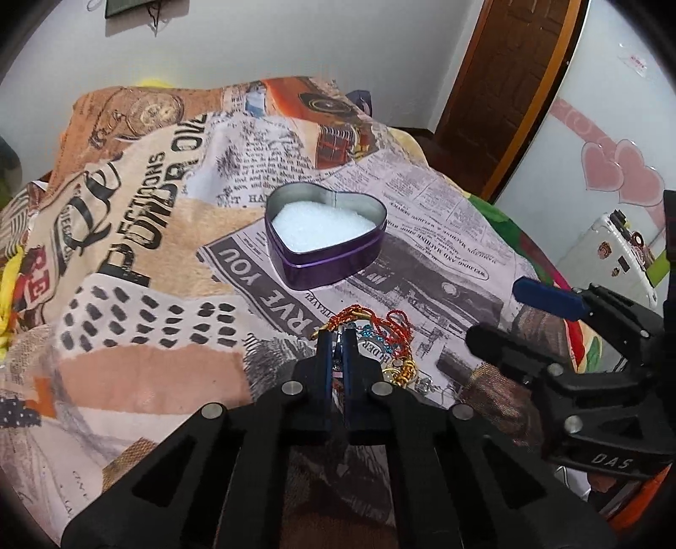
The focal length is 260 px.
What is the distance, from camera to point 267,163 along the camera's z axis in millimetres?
269

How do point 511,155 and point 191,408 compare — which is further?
point 511,155

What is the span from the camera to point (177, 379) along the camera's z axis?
0.327 ft

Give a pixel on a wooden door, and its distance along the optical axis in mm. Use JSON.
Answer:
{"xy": [507, 85], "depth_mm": 1144}

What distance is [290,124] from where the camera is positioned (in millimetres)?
326

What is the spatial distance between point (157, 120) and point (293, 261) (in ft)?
1.545

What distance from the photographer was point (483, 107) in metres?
1.400

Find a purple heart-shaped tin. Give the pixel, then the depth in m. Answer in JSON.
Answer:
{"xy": [334, 264], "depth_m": 0.183}

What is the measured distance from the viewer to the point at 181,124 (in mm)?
257

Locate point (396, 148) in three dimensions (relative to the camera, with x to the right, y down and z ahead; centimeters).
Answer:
(10.0, -21.9, 41.4)

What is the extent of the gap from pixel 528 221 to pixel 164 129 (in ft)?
4.336

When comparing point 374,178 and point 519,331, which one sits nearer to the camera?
point 519,331

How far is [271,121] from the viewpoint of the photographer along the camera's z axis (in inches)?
12.37

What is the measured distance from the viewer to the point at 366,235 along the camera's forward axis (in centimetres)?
18.6

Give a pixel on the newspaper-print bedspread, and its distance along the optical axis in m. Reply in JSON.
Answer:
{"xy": [140, 237], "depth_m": 0.146}

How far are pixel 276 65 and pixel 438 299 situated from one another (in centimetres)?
144.3

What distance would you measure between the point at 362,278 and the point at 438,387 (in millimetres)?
98

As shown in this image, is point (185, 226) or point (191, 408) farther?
point (185, 226)

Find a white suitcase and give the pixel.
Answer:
(609, 258)

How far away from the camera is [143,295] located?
129mm

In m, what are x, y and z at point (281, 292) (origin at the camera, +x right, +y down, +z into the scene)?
(-0.041, 0.015, 0.182)
